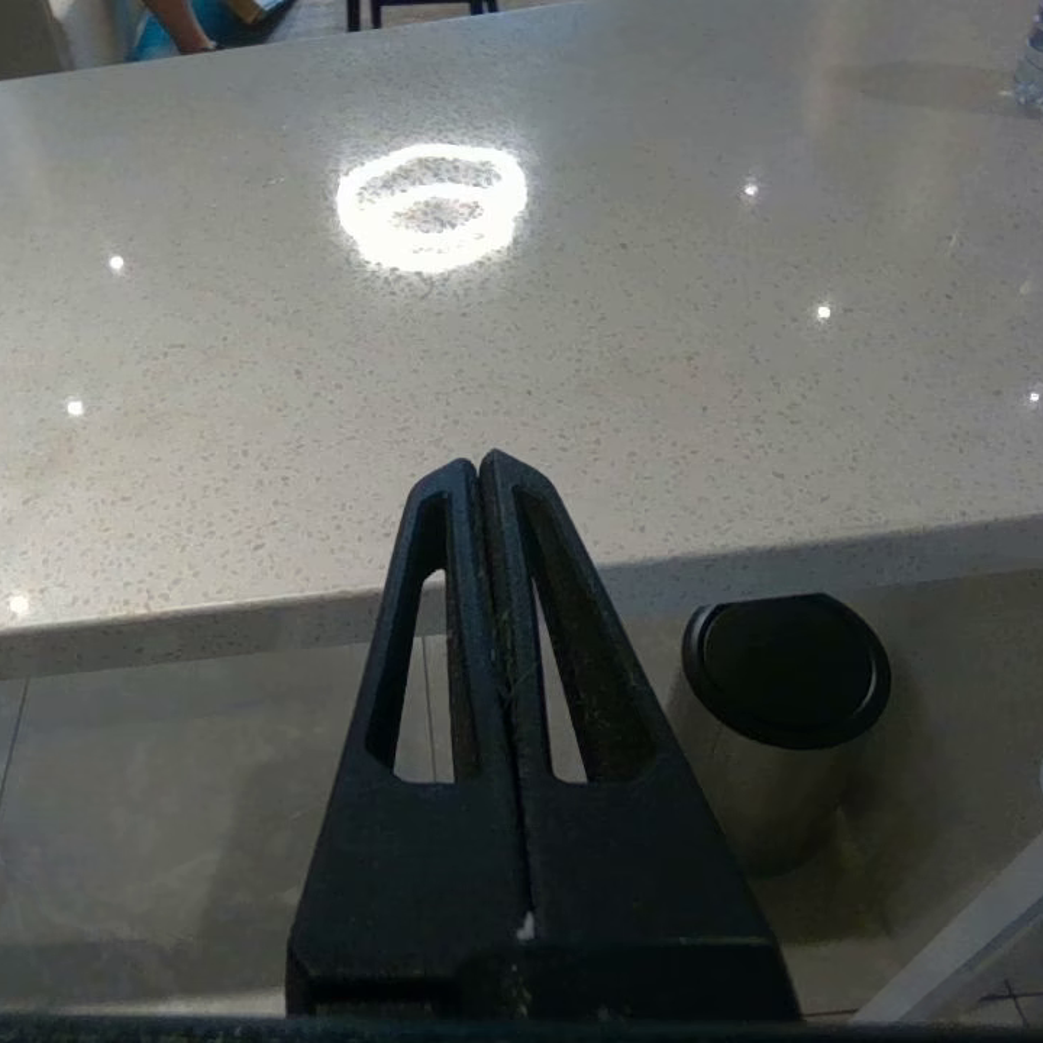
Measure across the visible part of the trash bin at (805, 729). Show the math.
Physical span ≈ 15.7 cm
Opposite edges: (714, 744), (879, 717)
Span in pixels = √((879 − 714)² + (744 − 717)²) = 167 px
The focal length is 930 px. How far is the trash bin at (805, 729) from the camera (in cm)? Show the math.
Depth = focal length × physical span / span in pixels = 930 × 15.7 / 167 = 87.4 cm
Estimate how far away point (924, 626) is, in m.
0.90
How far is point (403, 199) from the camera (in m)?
0.59
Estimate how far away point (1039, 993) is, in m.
0.98
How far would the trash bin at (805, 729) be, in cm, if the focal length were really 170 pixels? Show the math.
Depth = focal length × physical span / span in pixels = 170 × 15.7 / 167 = 16.0 cm
